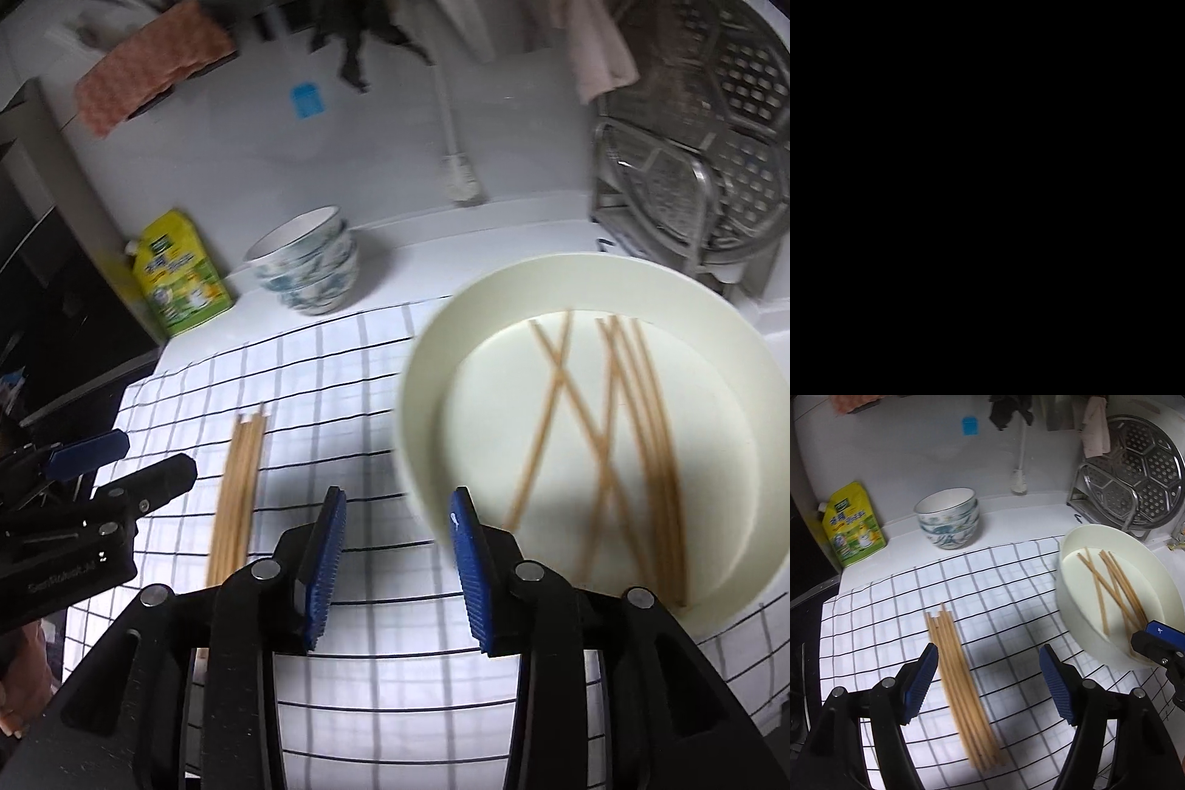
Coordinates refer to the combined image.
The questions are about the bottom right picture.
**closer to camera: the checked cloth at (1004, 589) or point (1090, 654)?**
point (1090, 654)

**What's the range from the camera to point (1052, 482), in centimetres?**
roughly 45 centimetres

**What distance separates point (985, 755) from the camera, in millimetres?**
roughly 167 millimetres

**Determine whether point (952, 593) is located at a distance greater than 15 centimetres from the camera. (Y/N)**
Y

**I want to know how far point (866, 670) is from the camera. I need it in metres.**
roughly 0.23 metres

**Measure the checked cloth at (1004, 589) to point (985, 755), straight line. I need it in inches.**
roughly 10 inches

